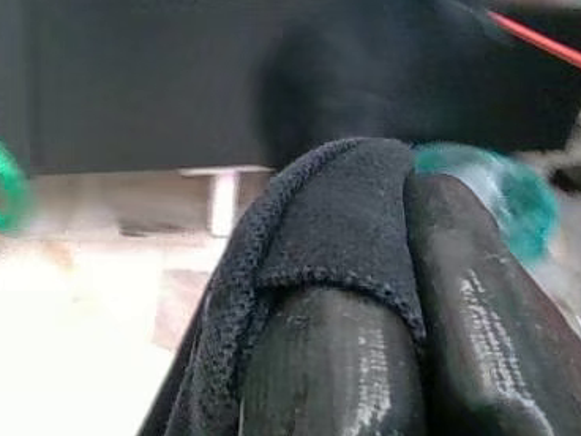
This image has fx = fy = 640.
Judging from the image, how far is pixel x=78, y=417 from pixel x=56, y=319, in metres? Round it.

Somewhere around 0.20m.

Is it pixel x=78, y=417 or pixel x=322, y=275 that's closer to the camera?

Pixel x=322, y=275 is closer to the camera.

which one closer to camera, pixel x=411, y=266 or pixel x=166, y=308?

Pixel x=411, y=266, I think.

